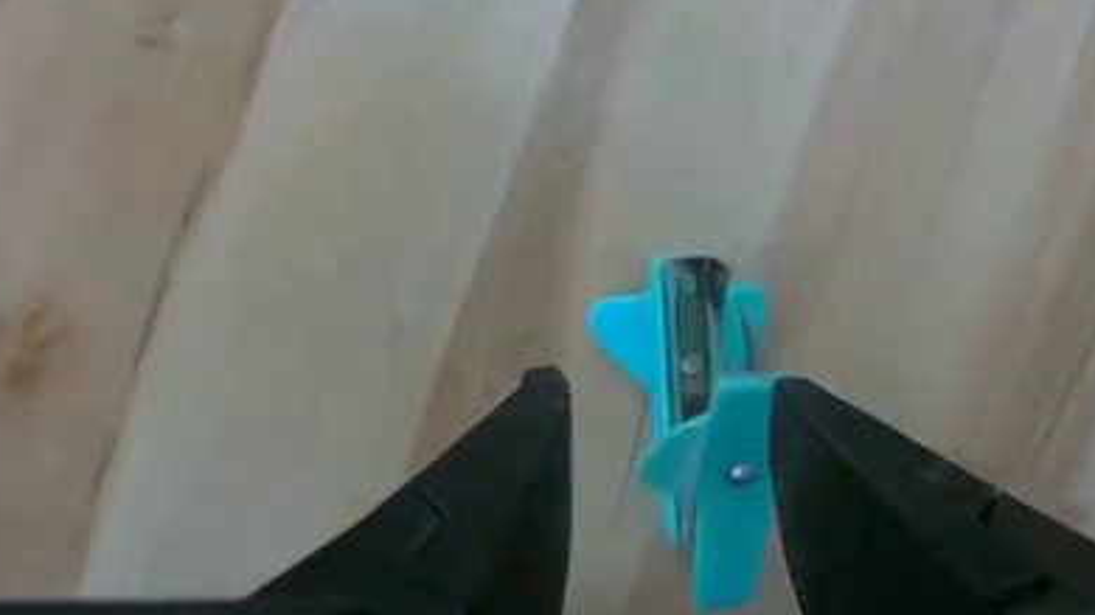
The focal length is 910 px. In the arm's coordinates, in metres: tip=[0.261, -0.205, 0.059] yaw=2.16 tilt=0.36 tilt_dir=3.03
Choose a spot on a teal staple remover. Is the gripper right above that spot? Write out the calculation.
Teal staple remover: pixel (680, 332)
Going straight down, the gripper lands at: (584, 346)
Error right in the picture ~ 0.014 m
Error up in the picture ~ 0.004 m
Picture right, in the arm's axes = (cos(yaw), sin(yaw)) = (cos(2.16), sin(2.16)) = (-0.556, 0.831)
Picture up, in the arm's axes = (-sin(yaw), cos(yaw)) = (-0.831, -0.556)
Move = error right * picture right + error up * picture up = 0.014 * (-0.556, 0.831) + 0.004 * (-0.831, -0.556) = (-0.011, 0.009) m
New position = tip + move = (0.261, -0.205) + (-0.011, 0.009) = (0.250, -0.196) m
Distance to move = sqrt((-0.011)**2 + 0.009**2) = 0.014 m
Lined up (within 0.02 m)? 0.014 < 0.02, so yes
